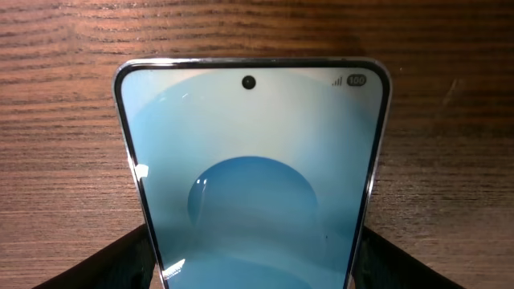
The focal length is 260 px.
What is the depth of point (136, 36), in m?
0.068
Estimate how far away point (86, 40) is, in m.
0.069
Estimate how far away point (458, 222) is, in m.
0.094
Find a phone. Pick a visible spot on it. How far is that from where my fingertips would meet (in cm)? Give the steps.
Where the fingertips would meet: at (255, 237), depth ~ 9.5 cm
Phone: at (252, 132), depth ~ 7.3 cm
Ahead = object depth - fingertip depth = 7.3 - 9.5 = -2.2 cm
Right of the fingertips ~ 0.0 cm
Down from the fingertips ~ -3.8 cm
Total distance = sqrt(ahead**2 + right**2 + down**2) = sqrt((-2.2)**2 + 0.0**2 + (-3.8)**2) = 4.4 cm
